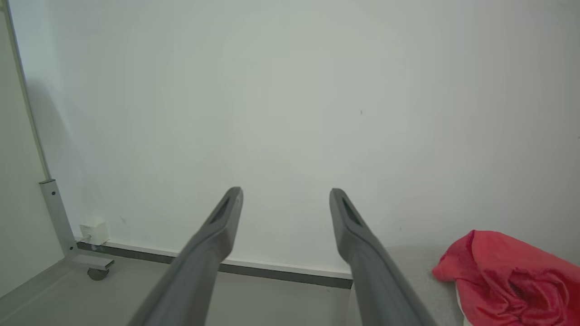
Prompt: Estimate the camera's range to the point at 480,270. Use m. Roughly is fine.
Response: 0.26 meters

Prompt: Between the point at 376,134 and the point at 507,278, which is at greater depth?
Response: the point at 376,134

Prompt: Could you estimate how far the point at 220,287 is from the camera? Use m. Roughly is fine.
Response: 0.79 meters

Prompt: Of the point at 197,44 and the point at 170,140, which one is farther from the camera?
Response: the point at 170,140

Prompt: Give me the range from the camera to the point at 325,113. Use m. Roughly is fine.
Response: 0.61 meters

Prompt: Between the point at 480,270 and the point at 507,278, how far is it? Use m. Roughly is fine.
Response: 0.03 meters

